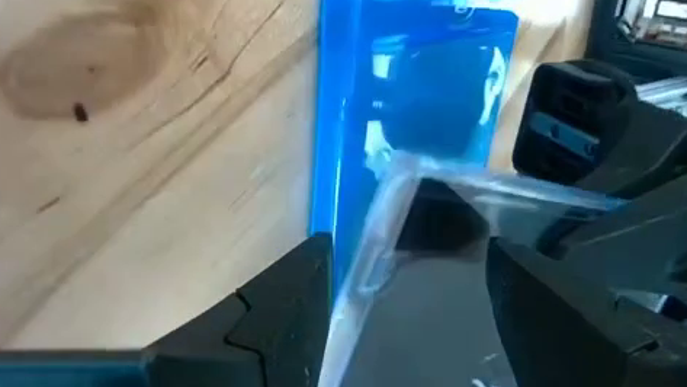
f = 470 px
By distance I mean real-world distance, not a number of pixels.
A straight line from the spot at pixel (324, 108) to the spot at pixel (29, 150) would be 8 cm long.
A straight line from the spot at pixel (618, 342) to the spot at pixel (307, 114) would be 11 cm long.
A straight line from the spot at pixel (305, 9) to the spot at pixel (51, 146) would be 7 cm long.
